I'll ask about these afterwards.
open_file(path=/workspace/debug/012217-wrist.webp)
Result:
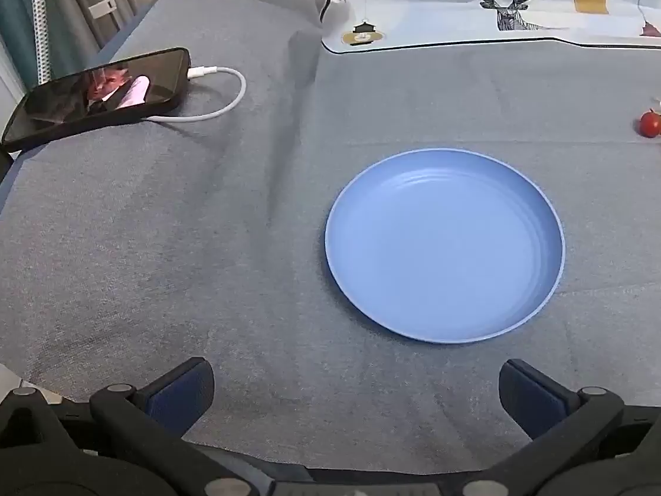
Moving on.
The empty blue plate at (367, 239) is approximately 199 millimetres in width.
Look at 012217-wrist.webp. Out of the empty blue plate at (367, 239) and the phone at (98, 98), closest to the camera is the phone.
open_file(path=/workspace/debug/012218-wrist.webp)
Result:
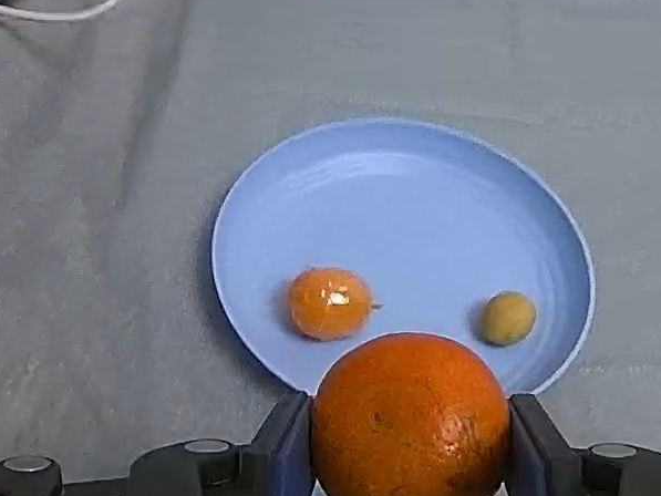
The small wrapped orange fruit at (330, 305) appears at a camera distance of 387 millimetres.
